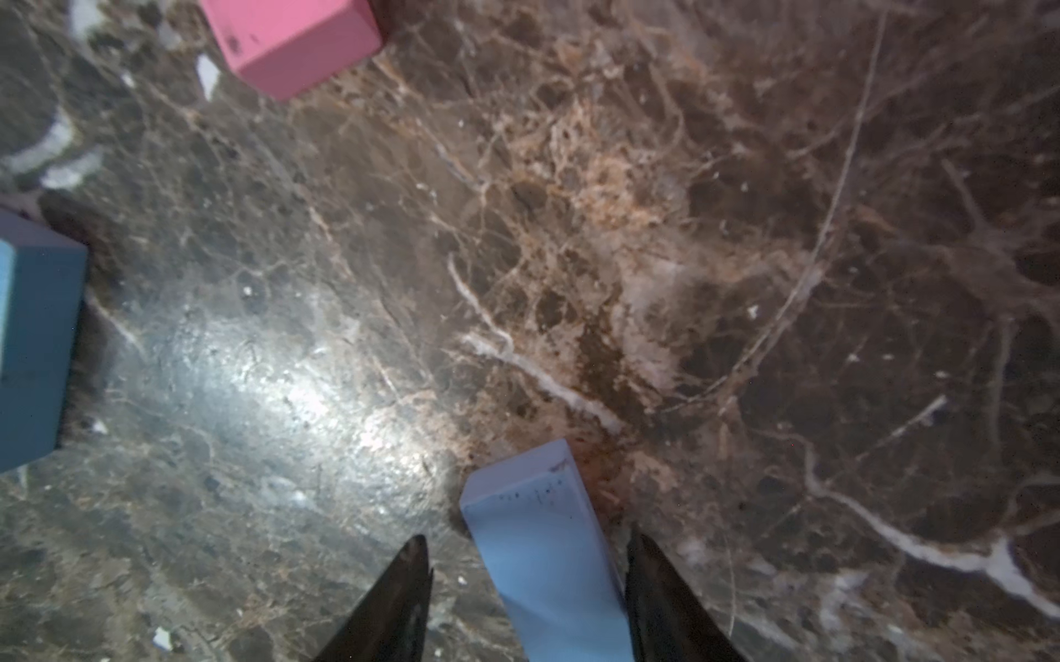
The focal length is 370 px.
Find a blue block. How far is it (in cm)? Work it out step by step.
Position in the image: (524, 500)
Edges: (497, 588), (607, 545)
Size in the image = sqrt((607 - 497)^2 + (588 - 545)^2) = 118 px
Real size: about 2.9 cm
Distance from the camera = focal length * real size / size in the image = 370 * 2.9 / 118 = 9.1 cm
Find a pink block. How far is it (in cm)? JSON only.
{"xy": [289, 42], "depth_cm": 7.3}
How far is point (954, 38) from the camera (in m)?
0.08
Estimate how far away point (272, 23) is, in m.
0.07
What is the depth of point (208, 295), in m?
0.10
